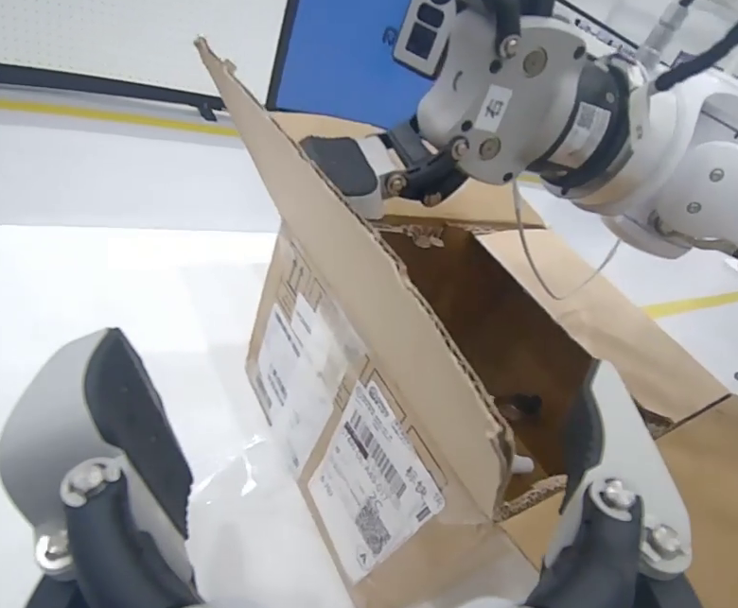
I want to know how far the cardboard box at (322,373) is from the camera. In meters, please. 0.275 m
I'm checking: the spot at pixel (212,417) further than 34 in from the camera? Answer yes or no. No
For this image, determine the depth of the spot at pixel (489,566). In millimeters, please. 332 mm
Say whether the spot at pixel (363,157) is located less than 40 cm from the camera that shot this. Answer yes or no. Yes
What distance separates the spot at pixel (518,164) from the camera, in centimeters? 22.5 cm
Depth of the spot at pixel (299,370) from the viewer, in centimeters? 30.3 cm
